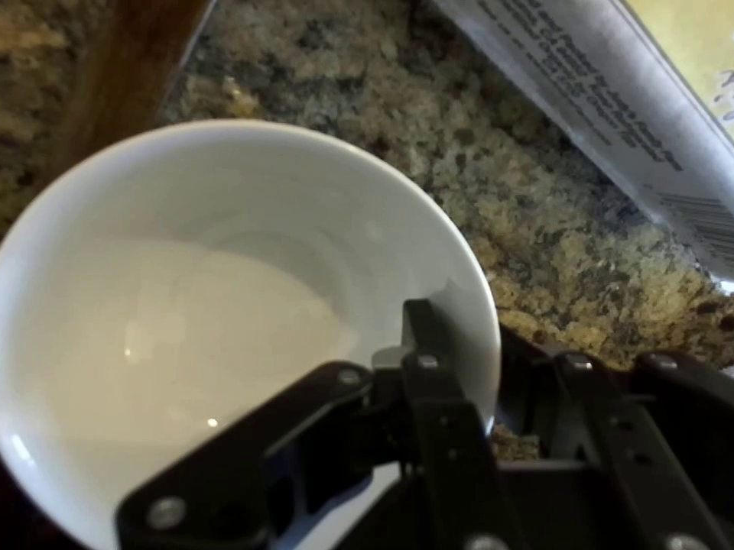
Q1. Camera distance of the surface at (615, 102)? Roughly is fine.
A1. Around 145mm.

Q2. From where this photo was taken, how far away is the surface at (585, 513)? Roughly is fine.
A2. Close to 85mm.

Q3. How far is it from the surface at (615, 102) over to the surface at (8, 63)? Roughly is fine.
A3. I'd say 160mm.

Q4. Which is the more distant of the surface at (695, 342) and the surface at (164, 493)?
A4. The surface at (695, 342) is deeper.

Q5. Guess how far the surface at (576, 237) is from the lens. Roughly is fine.
A5. 237mm or so.

Q6. What's the range from the camera to the surface at (8, 63)? Roughly is fine.
A6. 147mm.

Q7. How far back from the lens is the surface at (596, 330)? Roughly is fine.
A7. Looks like 265mm.

